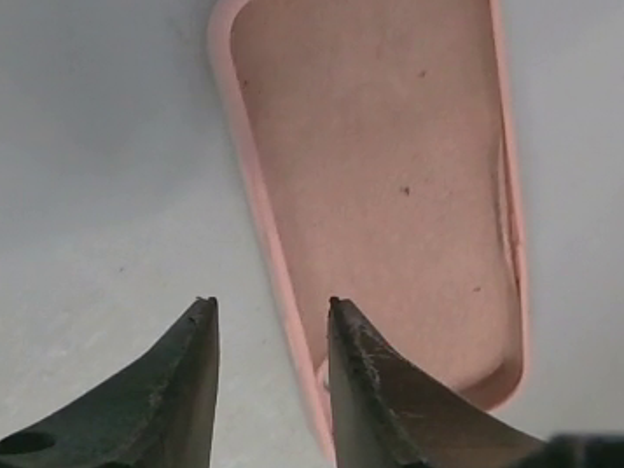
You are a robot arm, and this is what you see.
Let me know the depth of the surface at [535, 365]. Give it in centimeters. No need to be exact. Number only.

24

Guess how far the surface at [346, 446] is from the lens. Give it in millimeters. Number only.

119

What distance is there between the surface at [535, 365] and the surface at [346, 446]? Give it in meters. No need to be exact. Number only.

0.14

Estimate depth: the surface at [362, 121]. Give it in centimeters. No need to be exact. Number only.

18

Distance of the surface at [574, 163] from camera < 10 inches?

Yes

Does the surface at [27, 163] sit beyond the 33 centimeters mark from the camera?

No

